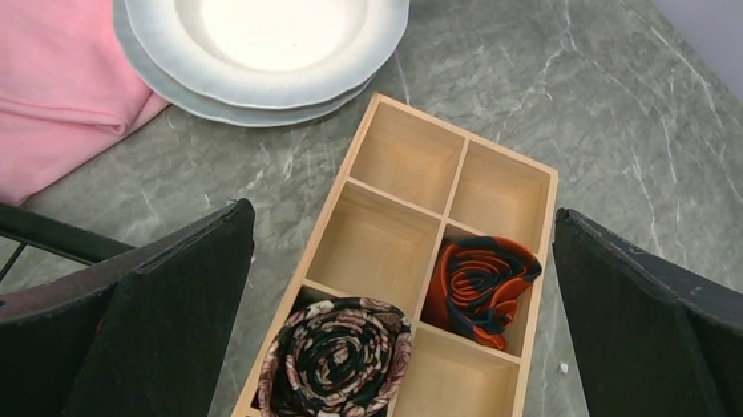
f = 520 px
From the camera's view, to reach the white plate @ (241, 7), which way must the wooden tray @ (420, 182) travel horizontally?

left

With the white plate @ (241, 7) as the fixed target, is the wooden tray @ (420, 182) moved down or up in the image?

up

